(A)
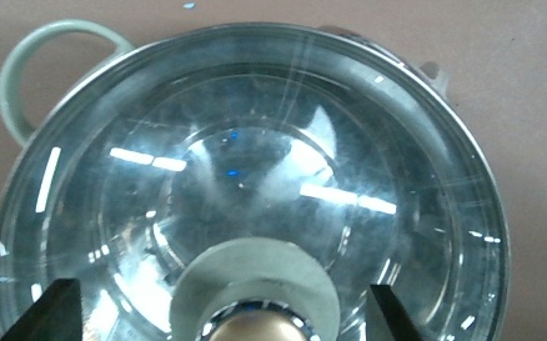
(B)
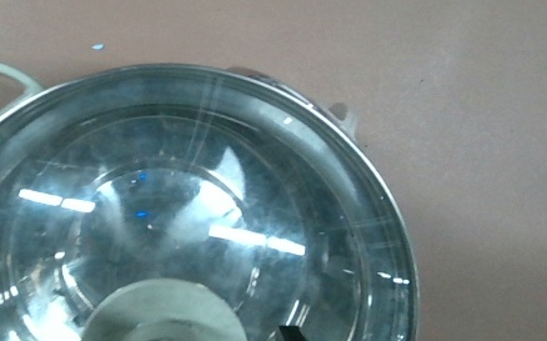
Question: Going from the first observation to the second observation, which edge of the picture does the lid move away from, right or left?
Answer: Right.

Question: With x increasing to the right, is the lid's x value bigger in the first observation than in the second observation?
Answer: Yes.

